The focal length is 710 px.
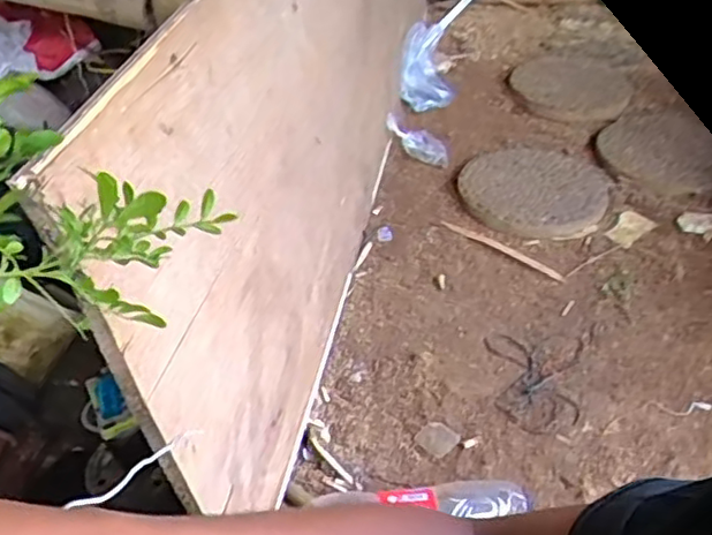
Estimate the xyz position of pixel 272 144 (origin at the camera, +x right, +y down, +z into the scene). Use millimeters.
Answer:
(-105, -154, 898)

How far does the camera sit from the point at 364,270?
1.30 m

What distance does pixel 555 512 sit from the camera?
0.39 m

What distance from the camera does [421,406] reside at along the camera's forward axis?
1.09 metres

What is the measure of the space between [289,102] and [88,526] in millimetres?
789

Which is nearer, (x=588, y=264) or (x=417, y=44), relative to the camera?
(x=588, y=264)

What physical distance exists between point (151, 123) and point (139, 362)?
205 millimetres

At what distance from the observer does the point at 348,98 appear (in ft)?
4.05

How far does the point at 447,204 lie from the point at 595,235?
28.5cm

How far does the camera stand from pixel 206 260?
73.1 cm

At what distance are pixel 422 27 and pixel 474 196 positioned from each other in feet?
2.02

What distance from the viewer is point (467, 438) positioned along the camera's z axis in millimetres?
1042

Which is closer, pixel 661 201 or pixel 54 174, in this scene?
pixel 54 174

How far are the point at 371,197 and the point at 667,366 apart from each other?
60.9cm

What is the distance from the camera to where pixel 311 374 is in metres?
1.06

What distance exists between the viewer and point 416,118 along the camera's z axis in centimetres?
163.6

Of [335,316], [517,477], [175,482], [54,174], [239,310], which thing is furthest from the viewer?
[335,316]

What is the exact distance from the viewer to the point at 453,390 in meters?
1.10

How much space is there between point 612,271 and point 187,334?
32.46 inches

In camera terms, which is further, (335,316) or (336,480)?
(335,316)

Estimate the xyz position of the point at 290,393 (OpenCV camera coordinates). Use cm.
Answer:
(-8.8, 17.2, 97.1)

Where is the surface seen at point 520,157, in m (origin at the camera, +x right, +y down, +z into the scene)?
(0.338, -0.227, 1.471)

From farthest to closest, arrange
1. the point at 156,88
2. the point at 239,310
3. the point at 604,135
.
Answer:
1. the point at 604,135
2. the point at 239,310
3. the point at 156,88
